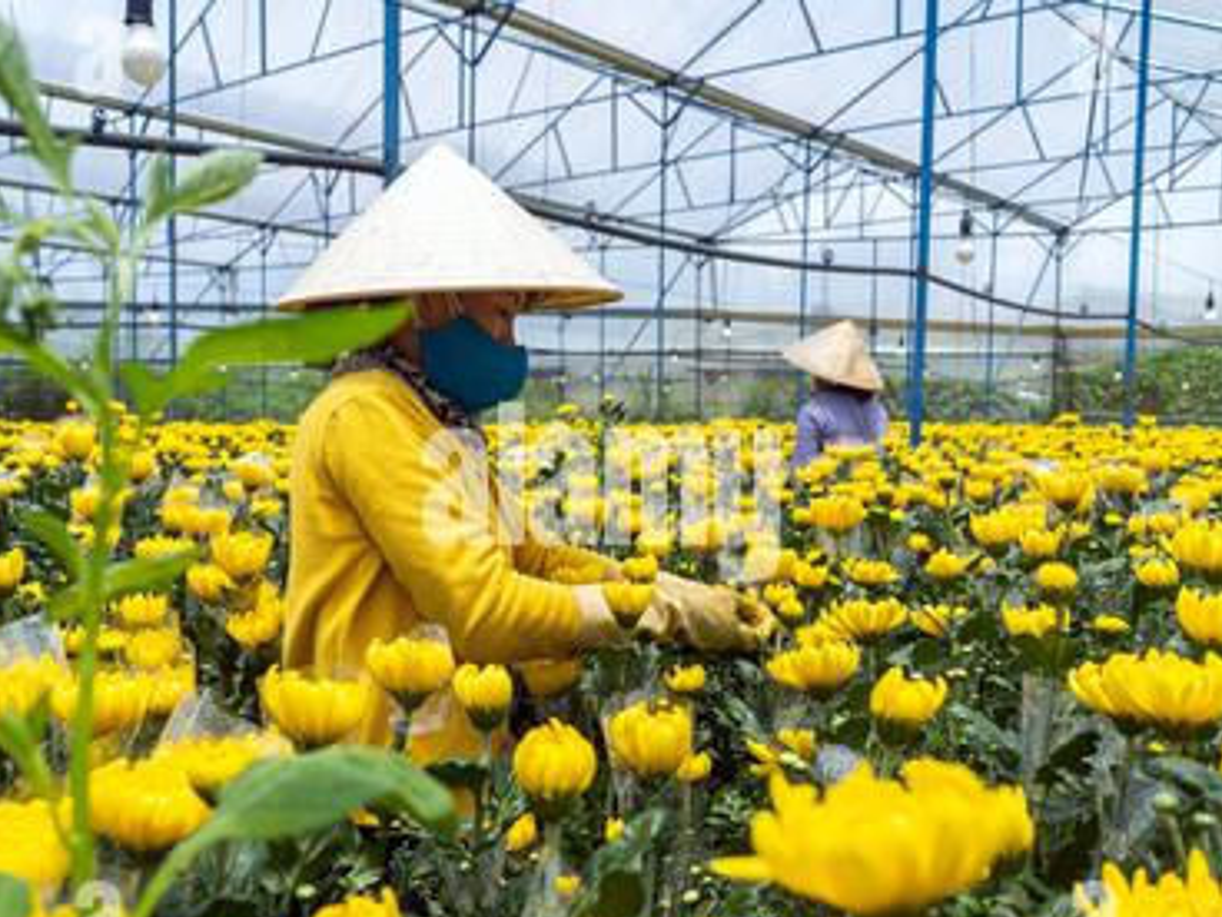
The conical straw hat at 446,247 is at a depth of 2.5 m.
